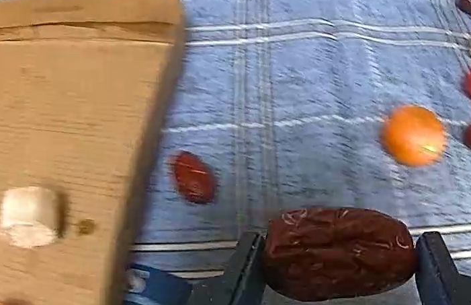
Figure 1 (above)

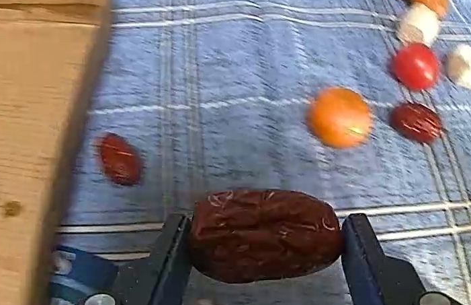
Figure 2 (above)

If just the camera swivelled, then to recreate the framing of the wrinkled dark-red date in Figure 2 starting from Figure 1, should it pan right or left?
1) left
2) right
2)
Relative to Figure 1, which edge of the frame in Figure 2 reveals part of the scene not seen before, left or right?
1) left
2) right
2)
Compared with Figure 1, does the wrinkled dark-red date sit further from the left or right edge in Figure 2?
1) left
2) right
2)
